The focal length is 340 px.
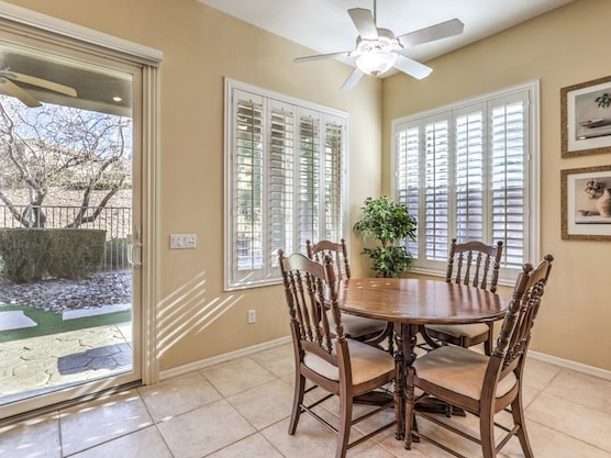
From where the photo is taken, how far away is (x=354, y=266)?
161 inches

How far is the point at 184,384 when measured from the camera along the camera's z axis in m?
2.64

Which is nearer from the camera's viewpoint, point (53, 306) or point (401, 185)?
point (53, 306)

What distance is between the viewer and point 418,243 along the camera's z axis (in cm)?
398

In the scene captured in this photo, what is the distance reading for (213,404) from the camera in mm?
2353

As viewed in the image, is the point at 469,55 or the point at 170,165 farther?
the point at 469,55

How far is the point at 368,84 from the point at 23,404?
4.39 meters

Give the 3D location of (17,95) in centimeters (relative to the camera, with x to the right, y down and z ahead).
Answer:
(-186, -86, 218)

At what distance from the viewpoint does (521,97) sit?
3107 millimetres

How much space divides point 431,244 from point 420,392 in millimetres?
1811

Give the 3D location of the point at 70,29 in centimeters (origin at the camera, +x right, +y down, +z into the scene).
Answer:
(-154, -131, 221)

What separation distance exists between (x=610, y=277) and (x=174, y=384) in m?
3.52

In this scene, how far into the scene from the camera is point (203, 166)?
9.50ft

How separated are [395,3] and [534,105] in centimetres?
154

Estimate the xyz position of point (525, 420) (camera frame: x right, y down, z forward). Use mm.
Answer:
(1401, 1215, 2182)

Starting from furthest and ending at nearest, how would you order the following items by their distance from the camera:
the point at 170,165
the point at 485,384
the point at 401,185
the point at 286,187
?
the point at 401,185 → the point at 286,187 → the point at 170,165 → the point at 485,384

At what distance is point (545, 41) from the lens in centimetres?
297

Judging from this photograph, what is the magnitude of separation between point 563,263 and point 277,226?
8.38 ft

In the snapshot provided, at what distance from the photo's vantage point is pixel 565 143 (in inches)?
113

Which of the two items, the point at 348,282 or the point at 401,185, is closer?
the point at 348,282

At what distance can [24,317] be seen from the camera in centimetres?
226

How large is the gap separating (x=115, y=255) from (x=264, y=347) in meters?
1.59

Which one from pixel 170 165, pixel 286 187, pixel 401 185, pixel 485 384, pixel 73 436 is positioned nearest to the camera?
pixel 485 384
